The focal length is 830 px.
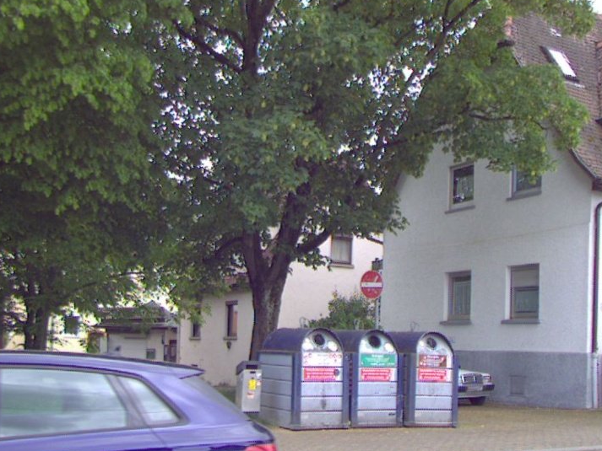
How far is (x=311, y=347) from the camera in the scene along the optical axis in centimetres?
1384

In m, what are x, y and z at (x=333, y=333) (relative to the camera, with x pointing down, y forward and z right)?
(1.88, 14.98, 0.58)

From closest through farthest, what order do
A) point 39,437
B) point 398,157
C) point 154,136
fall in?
point 39,437 < point 154,136 < point 398,157

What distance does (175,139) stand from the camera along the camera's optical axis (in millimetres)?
15239

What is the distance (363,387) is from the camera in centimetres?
1426

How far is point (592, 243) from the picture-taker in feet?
66.0

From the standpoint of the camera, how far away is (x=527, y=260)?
21753 millimetres

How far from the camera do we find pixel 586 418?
16.2 m

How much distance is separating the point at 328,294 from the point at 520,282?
45.7 feet

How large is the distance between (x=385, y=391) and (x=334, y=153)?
6.08 meters

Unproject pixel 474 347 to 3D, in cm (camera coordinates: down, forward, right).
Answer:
(325, 2287, 473)

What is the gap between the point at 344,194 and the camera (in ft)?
65.5

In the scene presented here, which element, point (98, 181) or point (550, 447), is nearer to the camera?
point (550, 447)

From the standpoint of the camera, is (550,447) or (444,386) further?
(444,386)

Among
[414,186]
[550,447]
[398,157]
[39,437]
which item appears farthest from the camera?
[414,186]

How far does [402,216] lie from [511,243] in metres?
4.83

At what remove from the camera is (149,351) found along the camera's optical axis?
4163 cm

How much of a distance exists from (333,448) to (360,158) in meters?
7.90

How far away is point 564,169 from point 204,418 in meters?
17.9

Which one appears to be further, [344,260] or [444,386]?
[344,260]

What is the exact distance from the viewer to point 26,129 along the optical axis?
13.1 metres

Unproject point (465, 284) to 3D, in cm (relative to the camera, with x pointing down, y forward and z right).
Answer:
(163, 2363, 461)

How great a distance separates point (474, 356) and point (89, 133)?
12569mm
